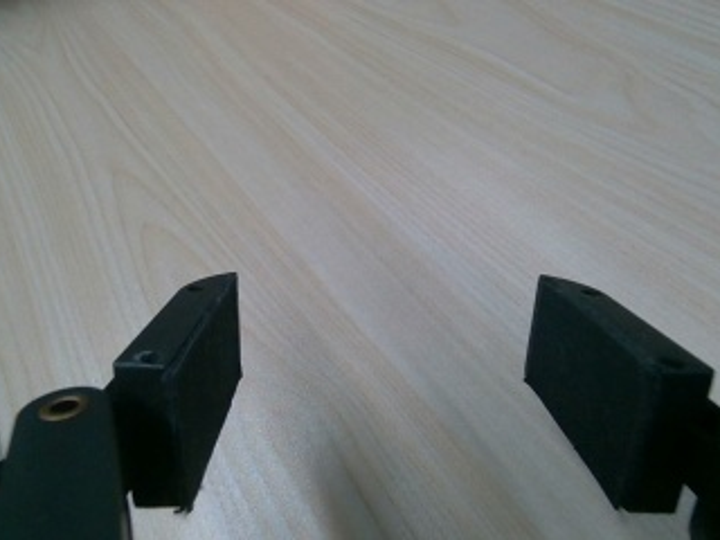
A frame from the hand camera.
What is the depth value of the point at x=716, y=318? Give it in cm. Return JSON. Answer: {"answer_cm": 13.4}
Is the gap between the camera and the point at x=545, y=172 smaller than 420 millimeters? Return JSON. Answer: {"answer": true}
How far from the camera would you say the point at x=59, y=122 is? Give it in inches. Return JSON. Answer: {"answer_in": 9.1}
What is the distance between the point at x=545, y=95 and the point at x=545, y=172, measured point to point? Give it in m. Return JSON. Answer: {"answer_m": 0.042}
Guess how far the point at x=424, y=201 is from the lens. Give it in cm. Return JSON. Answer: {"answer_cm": 17.1}
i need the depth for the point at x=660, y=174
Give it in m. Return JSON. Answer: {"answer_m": 0.164}
